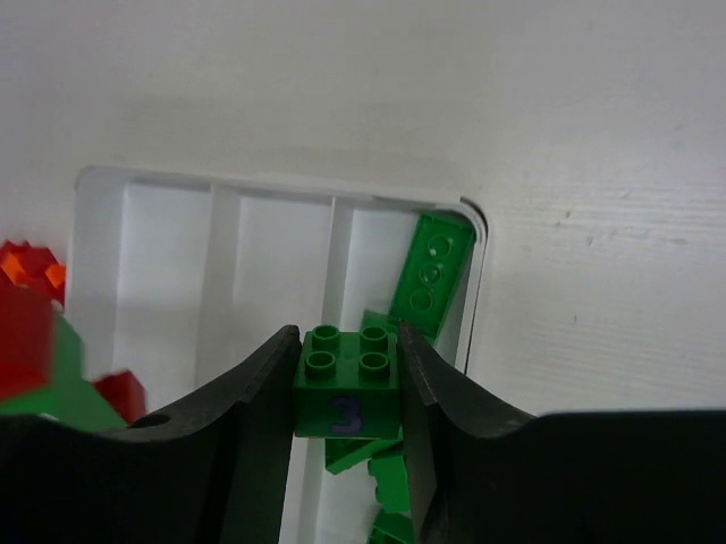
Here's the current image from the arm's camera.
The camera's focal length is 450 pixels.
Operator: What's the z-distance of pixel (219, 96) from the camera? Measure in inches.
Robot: Somewhere near 12.2 inches.
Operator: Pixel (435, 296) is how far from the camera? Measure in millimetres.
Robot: 253 millimetres or so.
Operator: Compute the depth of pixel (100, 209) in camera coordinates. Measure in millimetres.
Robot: Around 314 millimetres.
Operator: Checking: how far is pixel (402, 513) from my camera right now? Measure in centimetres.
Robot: It's about 26.5 centimetres away.
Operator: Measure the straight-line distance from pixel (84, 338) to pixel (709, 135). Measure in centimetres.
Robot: It comes to 40.6 centimetres.
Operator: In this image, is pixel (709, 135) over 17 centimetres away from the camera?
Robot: Yes
